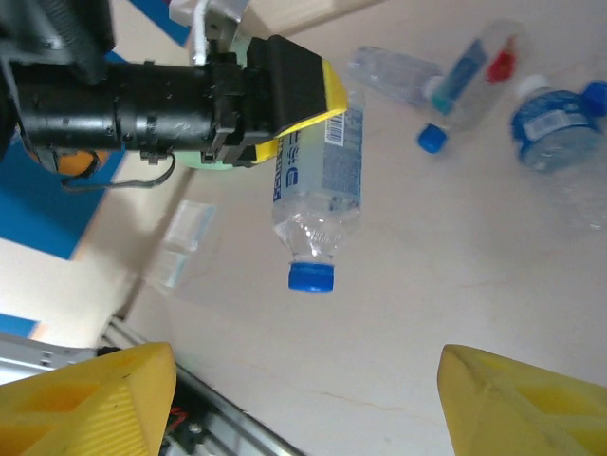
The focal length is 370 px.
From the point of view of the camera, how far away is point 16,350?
391 millimetres

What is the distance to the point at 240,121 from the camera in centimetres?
22.6

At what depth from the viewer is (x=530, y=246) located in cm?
34.9

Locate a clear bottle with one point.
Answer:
(320, 180)

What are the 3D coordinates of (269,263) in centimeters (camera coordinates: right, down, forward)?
(-4.8, 5.3, 56.1)

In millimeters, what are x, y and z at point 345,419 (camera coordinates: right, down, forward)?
(46, 202, 391)

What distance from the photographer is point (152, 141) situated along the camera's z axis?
233 mm

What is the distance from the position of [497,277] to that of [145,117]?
0.331 meters

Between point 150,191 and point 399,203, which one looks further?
point 150,191

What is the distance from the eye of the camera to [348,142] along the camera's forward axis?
262 millimetres

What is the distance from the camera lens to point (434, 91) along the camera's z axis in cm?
44.6

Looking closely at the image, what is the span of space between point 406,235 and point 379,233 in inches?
1.43

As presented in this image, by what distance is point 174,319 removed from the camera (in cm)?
65.7

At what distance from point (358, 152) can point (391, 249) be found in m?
0.202

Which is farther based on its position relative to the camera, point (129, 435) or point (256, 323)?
point (256, 323)

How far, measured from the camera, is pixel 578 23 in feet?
1.350

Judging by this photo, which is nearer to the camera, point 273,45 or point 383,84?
point 273,45

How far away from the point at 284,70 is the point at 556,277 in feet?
0.954
